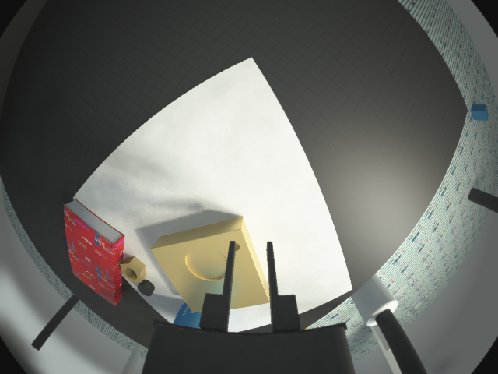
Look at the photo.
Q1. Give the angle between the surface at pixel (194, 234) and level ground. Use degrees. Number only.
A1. 90

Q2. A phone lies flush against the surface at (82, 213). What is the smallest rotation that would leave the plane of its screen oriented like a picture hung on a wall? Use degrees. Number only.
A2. 1

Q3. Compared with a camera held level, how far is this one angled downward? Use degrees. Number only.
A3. 75

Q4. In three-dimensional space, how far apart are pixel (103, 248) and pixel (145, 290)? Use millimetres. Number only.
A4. 99

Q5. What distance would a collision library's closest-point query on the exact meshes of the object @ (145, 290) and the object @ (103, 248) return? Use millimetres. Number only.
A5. 41

